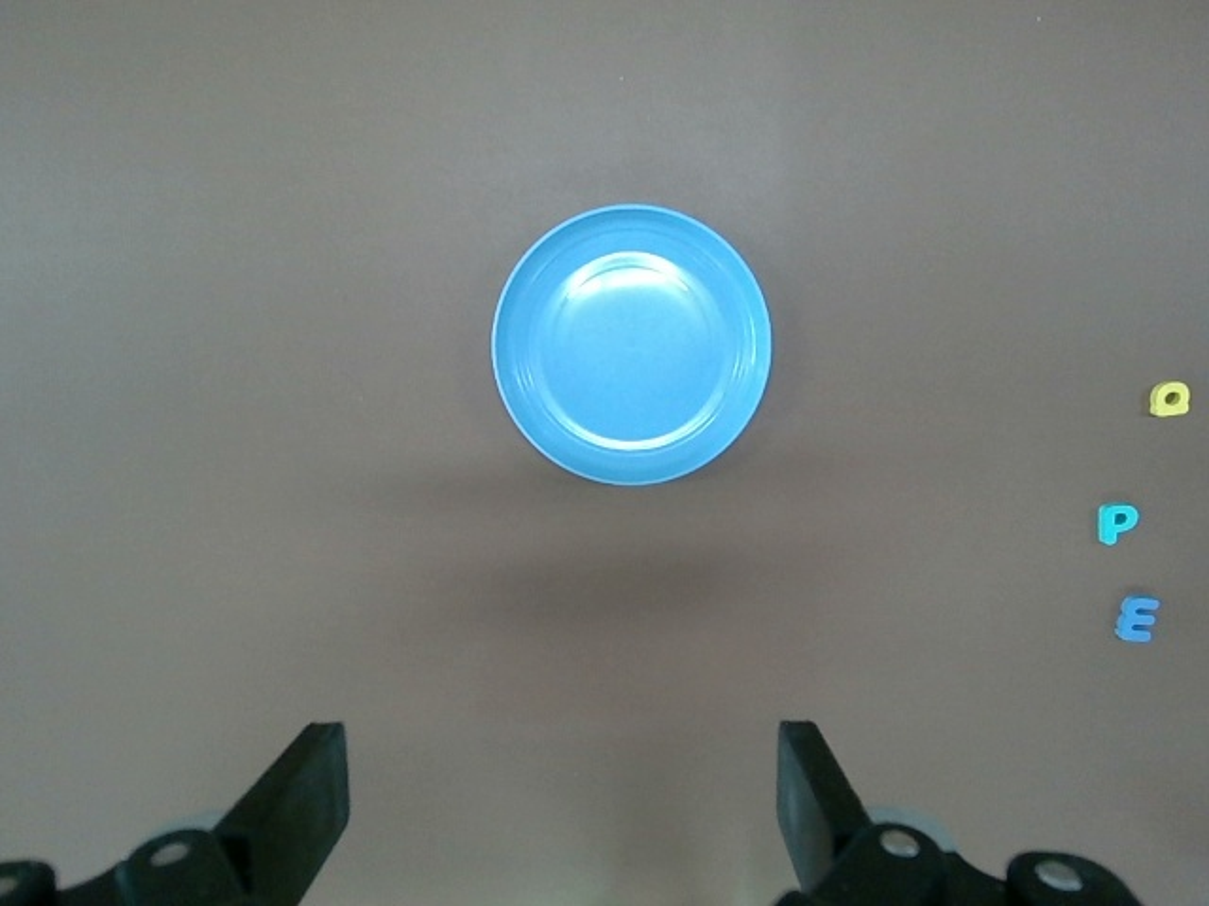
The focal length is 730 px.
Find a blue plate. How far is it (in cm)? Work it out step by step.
Pixel: (631, 338)
Opposite edges: (631, 206), (631, 484)
Size in pixels = 484 - 206 = 278 px
Real size ≈ 19.5 cm
Depth = focal length * real size / size in pixels = 730 * 19.5 / 278 = 51.2 cm
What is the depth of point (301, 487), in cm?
56.2
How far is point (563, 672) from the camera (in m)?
0.591
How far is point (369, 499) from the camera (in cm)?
56.3
